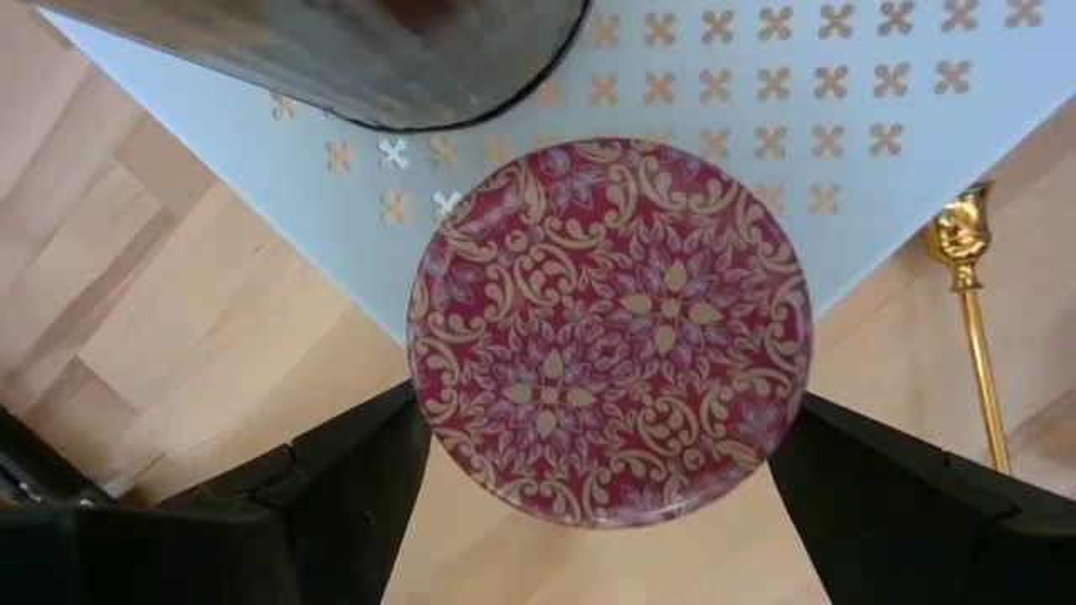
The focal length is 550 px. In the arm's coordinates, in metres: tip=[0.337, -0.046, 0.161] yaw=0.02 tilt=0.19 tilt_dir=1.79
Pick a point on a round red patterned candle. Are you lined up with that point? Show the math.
Round red patterned candle: at (609, 333)
Where the gripper would land: (593, 402)
Gap right in the image ≈ 0.001 m
Gap up in the image ≈ 0.019 m
Image right, in the arm's axes = (cos(yaw), sin(yaw)) = (cos(0.02), sin(0.02)) = (1.000, 0.020)
Image up, in the arm's axes = (-sin(yaw), cos(yaw)) = (-0.020, 1.000)
Move = gap right * image right + gap up * image up = 0.001 * (1.000, 0.020) + 0.019 * (-0.020, 1.000) = (0.001, 0.019) m
Target = tip + move = (0.337, -0.046) + (0.001, 0.019) = (0.338, -0.027) m
Distance to move = sqrt(0.001^2 + 0.019^2) = 0.019 m
Lined up (within 0.02 m)? 0.019 < 0.02, so yes
